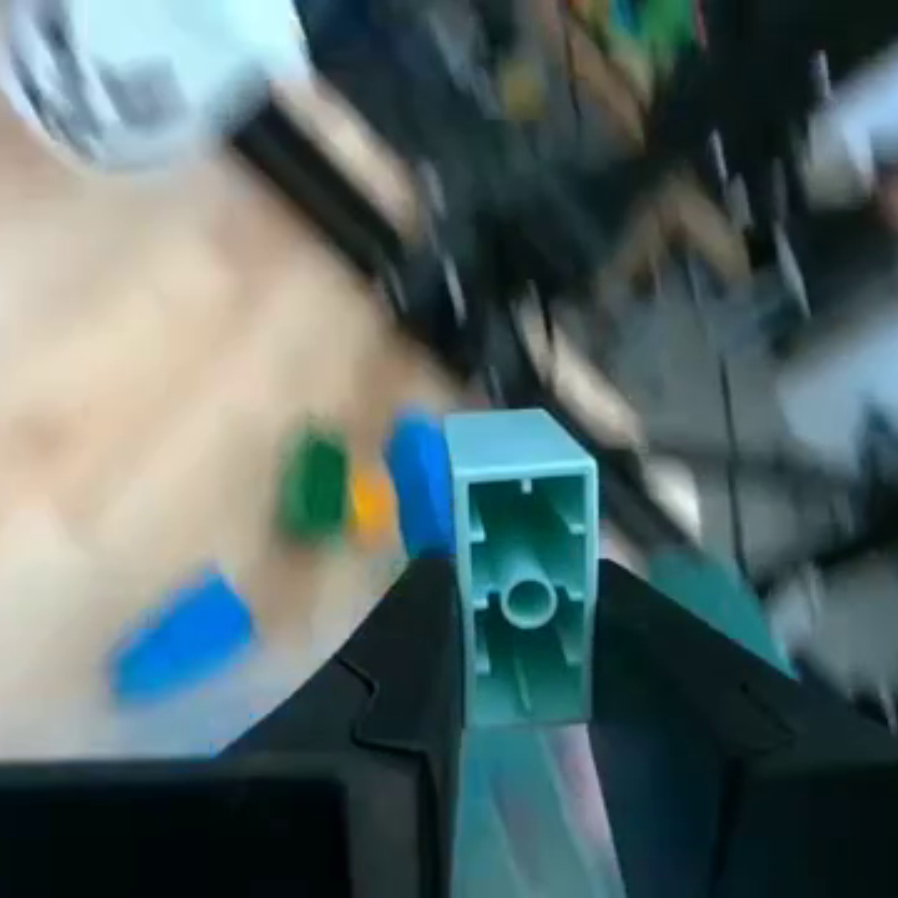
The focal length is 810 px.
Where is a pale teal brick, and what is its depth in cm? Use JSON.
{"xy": [527, 569], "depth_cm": 9.3}
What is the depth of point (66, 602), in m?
0.329
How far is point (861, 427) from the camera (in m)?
4.053
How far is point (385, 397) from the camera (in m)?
0.561
